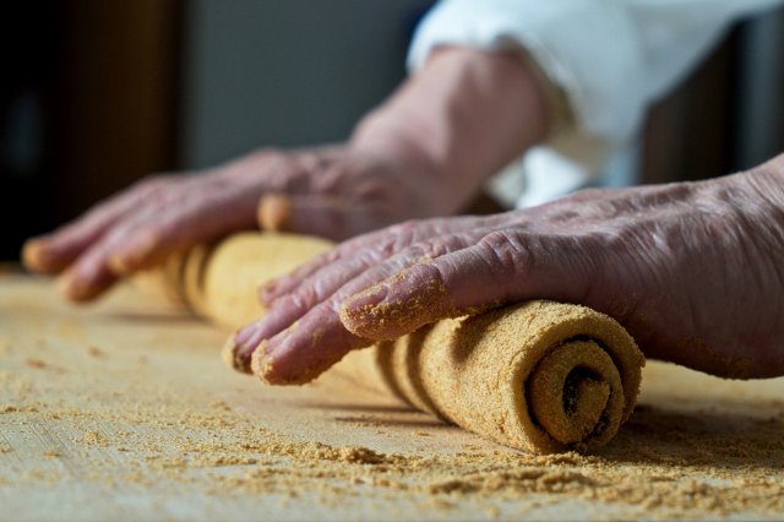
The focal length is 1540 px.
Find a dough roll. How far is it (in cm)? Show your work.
Pixel: (456, 358)
Opposite edges: (169, 270), (632, 406)
Apparent size = √((632 - 169)² + (406 - 270)²) = 483 px
Actual size ≈ 21.0 cm
Distance from the camera = focal length · actual size / apparent size = 1540 · 21.0 / 483 = 67.0 cm
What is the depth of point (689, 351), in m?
0.700
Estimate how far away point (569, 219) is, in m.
0.724
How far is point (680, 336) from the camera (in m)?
0.695
